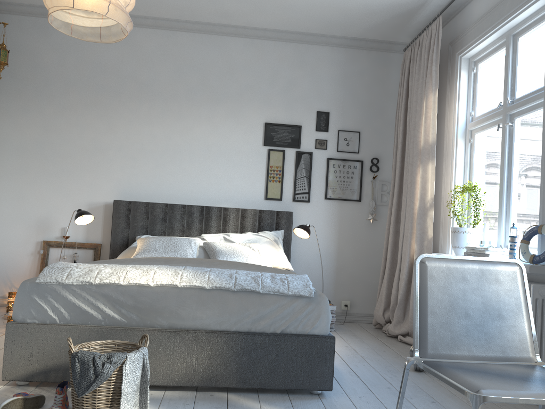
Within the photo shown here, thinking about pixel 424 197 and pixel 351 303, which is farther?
pixel 351 303

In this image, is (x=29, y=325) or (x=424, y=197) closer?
(x=29, y=325)

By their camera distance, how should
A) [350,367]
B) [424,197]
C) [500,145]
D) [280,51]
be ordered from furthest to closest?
[280,51]
[424,197]
[500,145]
[350,367]

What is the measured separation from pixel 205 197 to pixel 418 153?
2015 mm

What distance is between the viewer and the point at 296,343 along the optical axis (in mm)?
2439

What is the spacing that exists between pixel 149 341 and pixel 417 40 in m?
3.46

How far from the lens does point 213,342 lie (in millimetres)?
2399

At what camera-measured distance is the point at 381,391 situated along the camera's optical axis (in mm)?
2611

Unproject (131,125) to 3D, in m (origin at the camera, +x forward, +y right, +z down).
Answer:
(4.56, -1.36, -0.85)

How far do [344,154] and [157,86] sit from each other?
1.95 m

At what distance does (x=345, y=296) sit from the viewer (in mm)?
4696

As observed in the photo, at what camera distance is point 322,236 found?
4.70 metres

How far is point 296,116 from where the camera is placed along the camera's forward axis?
4712 mm

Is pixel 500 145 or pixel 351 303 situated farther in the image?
pixel 351 303

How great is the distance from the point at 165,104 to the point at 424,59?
241cm

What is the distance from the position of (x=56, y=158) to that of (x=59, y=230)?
0.68 meters

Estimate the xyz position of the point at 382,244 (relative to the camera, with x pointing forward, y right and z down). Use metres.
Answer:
(4.75, 1.11, 0.32)

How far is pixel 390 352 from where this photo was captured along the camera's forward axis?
3520 mm

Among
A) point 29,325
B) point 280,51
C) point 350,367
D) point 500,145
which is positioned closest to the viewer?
point 29,325

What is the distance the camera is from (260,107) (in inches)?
184

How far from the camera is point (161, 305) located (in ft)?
7.73

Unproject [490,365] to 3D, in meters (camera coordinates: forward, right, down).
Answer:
(1.57, 0.73, 0.51)

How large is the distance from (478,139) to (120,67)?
3.31 metres
